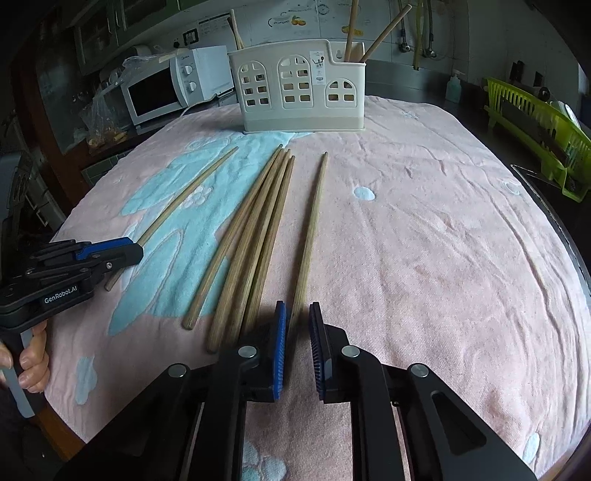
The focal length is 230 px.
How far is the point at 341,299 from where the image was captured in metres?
0.133

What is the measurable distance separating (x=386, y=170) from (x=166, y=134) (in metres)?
0.504

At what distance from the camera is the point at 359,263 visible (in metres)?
0.148

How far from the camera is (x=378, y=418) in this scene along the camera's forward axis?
0.154 ft

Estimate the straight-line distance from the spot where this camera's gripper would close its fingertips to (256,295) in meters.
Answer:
0.027

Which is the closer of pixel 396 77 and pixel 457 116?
pixel 457 116

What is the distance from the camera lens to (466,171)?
21.5 cm

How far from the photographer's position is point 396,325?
11.7 cm

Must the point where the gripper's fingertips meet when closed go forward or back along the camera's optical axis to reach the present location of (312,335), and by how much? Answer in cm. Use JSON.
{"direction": "back", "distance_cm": 2.8}

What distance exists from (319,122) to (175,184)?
0.219 m

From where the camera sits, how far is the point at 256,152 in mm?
272

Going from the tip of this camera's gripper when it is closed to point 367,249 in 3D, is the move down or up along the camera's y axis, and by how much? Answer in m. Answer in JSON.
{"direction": "up", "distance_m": 0.038}

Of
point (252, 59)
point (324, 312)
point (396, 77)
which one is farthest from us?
point (396, 77)

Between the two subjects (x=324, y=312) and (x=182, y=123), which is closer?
(x=324, y=312)

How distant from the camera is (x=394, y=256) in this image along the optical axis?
148 millimetres

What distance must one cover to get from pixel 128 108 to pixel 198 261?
1106mm

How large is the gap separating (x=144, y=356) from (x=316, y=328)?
11.6cm

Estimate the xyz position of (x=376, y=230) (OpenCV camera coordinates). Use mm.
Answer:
(63, -16, 165)

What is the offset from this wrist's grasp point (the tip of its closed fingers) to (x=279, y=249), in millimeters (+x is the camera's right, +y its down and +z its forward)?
(-12, -38, 34)

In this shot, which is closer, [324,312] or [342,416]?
[342,416]

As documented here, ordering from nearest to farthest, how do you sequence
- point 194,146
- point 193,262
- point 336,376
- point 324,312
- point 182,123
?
point 336,376, point 324,312, point 193,262, point 194,146, point 182,123

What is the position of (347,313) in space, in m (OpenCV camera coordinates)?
(0.030, 0.036, 0.126)

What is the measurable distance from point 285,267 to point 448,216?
15.0 cm

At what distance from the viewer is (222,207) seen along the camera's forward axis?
8.04 inches

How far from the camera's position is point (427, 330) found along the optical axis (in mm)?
111

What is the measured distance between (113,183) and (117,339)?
0.327 metres

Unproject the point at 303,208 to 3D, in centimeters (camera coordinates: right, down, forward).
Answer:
(0.7, -3.7, 19.0)
